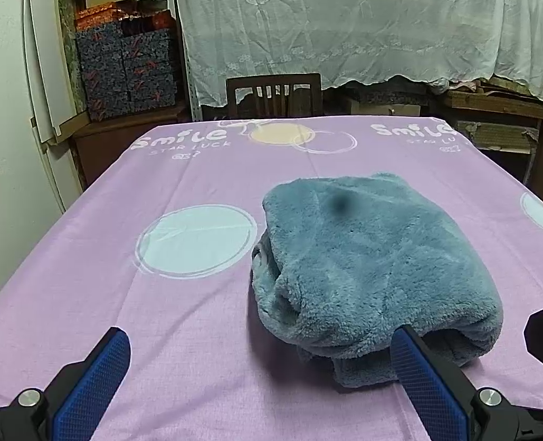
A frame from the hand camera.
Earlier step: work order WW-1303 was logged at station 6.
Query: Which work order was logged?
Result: WW-1303
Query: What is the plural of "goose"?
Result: Geese
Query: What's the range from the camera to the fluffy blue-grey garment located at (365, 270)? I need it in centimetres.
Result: Approximately 21.7cm.
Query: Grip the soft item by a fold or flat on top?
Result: Fold
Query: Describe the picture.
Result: A crumpled, fluffy blue-grey fabric item lies on a lilac table covering with pale circles and the word "Smile", with a wooden chair behind it.
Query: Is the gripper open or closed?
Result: It is open
